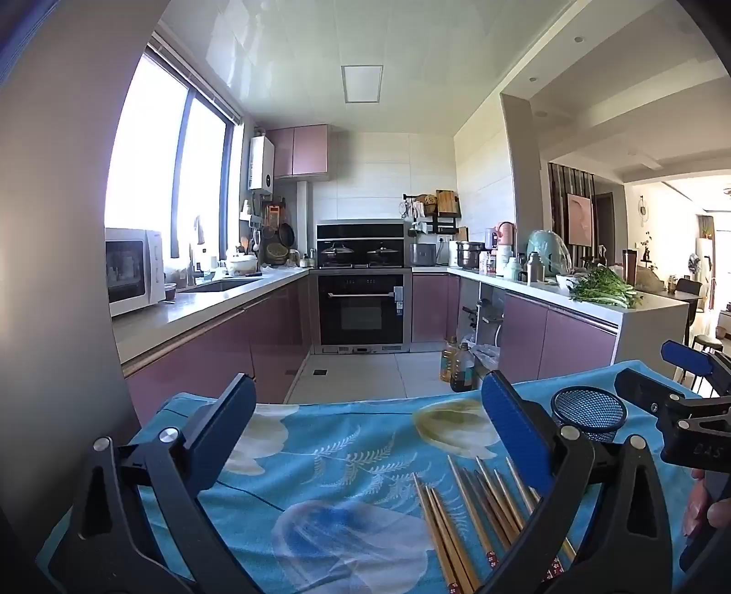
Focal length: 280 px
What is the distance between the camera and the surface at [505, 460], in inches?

~10.2 in.

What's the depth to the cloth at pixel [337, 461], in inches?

~10.9 in.

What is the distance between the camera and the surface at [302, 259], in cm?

~270.4 cm.

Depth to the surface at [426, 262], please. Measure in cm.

~254.1 cm.

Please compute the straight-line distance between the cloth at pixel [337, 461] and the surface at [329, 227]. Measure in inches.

~105.1 in.

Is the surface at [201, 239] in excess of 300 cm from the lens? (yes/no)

No.

